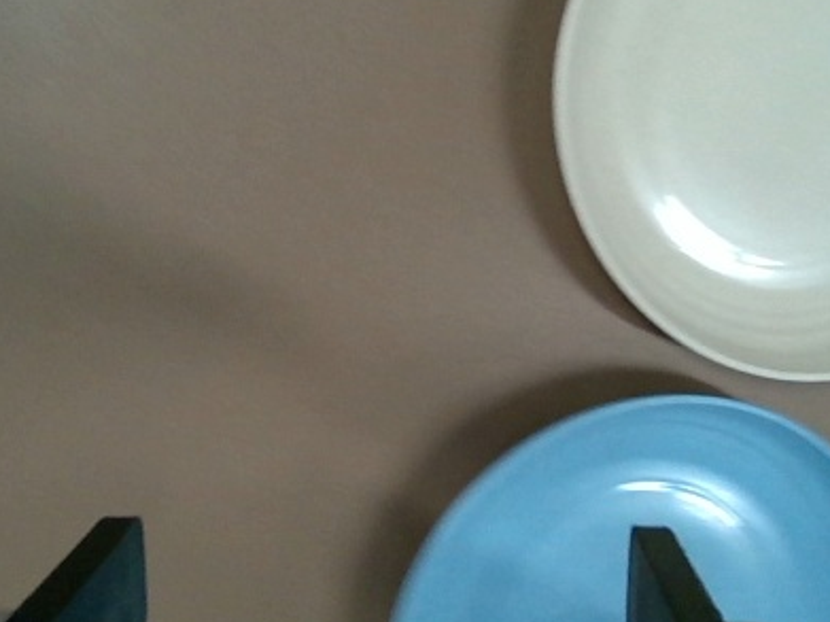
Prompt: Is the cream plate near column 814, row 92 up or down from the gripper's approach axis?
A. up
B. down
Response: A

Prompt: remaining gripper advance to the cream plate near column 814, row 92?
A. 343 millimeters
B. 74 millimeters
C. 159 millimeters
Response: C

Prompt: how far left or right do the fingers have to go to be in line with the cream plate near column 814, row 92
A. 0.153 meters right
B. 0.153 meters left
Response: A

